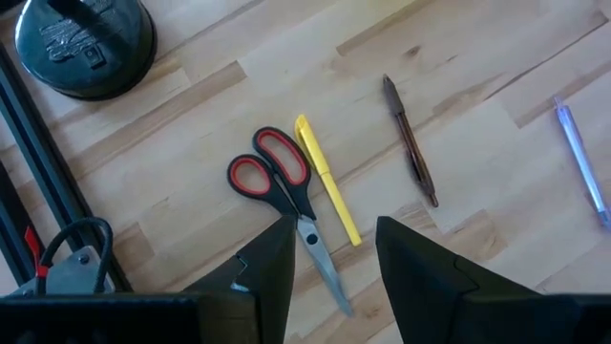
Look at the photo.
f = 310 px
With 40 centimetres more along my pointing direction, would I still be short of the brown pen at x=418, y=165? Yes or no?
no

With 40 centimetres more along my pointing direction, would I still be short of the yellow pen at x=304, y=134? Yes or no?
no

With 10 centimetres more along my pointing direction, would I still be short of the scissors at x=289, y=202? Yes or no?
yes

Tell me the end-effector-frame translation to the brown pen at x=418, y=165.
right 9.8 centimetres, then down 4.0 centimetres, then forward 19.3 centimetres

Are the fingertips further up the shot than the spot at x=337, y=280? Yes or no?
yes

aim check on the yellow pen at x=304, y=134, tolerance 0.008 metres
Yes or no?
no

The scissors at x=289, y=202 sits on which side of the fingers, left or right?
left

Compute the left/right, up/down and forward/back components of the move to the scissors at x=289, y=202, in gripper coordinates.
left 2.8 centimetres, then down 7.0 centimetres, then forward 17.2 centimetres

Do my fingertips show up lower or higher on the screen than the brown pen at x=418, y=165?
lower

